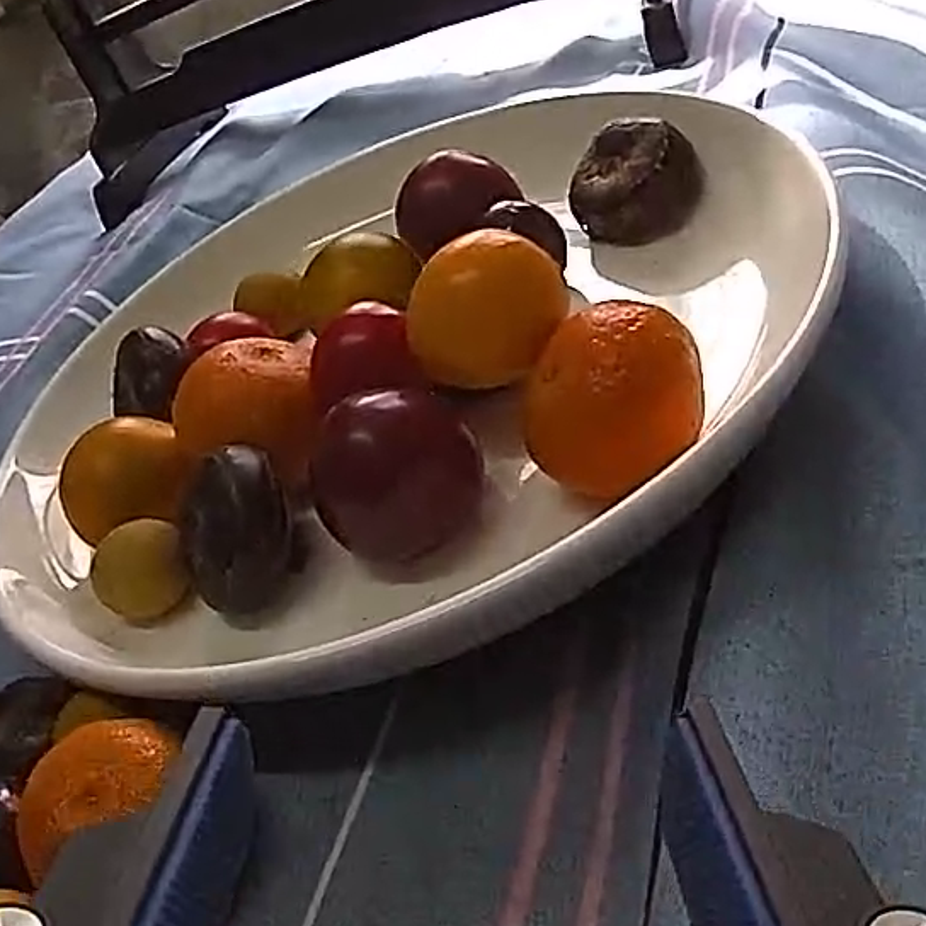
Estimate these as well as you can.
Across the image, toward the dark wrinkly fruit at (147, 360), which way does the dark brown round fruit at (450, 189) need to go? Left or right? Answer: Left.
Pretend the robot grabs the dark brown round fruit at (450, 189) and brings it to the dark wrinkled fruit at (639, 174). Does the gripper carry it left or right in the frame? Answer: Right.
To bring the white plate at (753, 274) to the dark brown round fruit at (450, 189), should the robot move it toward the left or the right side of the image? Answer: Left.
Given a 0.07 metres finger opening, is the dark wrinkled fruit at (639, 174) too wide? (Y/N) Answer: N.
